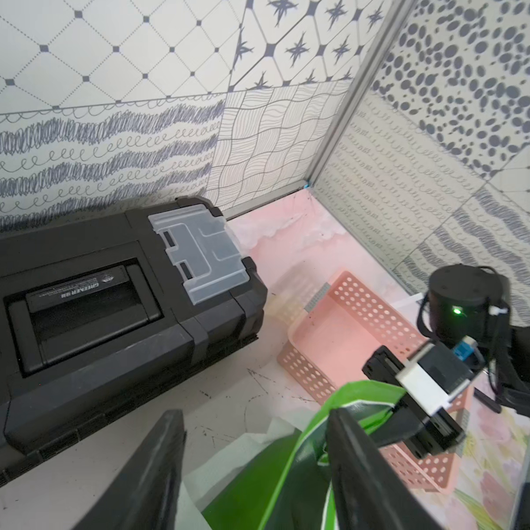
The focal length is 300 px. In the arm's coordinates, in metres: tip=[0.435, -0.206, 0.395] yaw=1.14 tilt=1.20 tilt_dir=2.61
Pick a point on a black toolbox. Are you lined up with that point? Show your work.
Black toolbox: at (71, 348)
Spot straight below the gripper: (192, 490)
Error right in the picture ≈ -0.123 m
Error up in the picture ≈ 0.093 m
Picture right, in the arm's axes = (cos(yaw), sin(yaw)) = (cos(1.14), sin(1.14)) = (0.418, 0.909)
Picture up, in the arm's axes = (-sin(yaw), cos(yaw)) = (-0.909, 0.418)
Move = error right × picture right + error up × picture up = -0.123 × (0.418, 0.909) + 0.093 × (-0.909, 0.418) = (-0.136, -0.073) m
Goal = tip + move = (0.435, -0.206) + (-0.136, -0.073) = (0.299, -0.279) m
Length of the move = √((-0.136)² + (-0.073)²) = 0.154 m
Lined up (within 0.02 m)? 0.154 ≥ 0.02, so no
